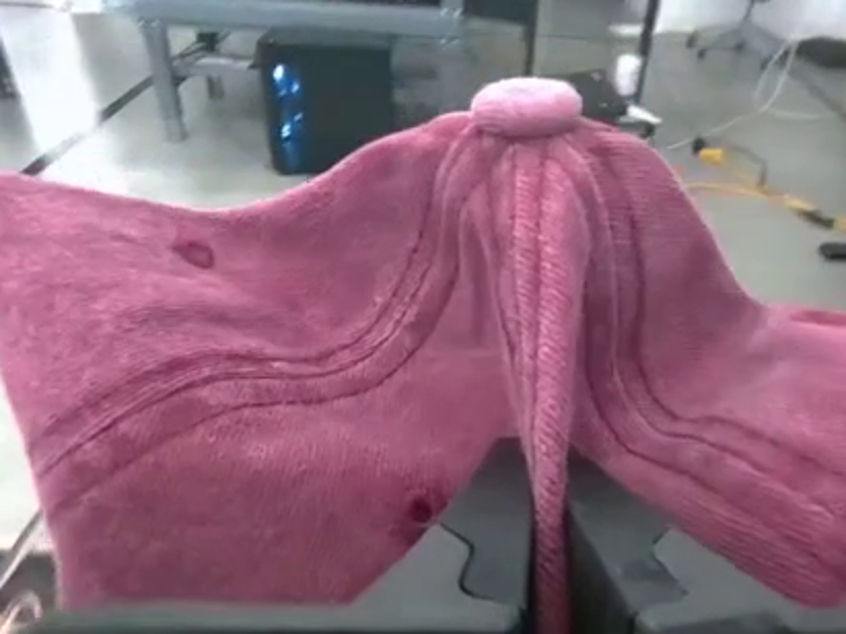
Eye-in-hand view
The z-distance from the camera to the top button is twelve centimetres.
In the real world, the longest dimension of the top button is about two centimetres.
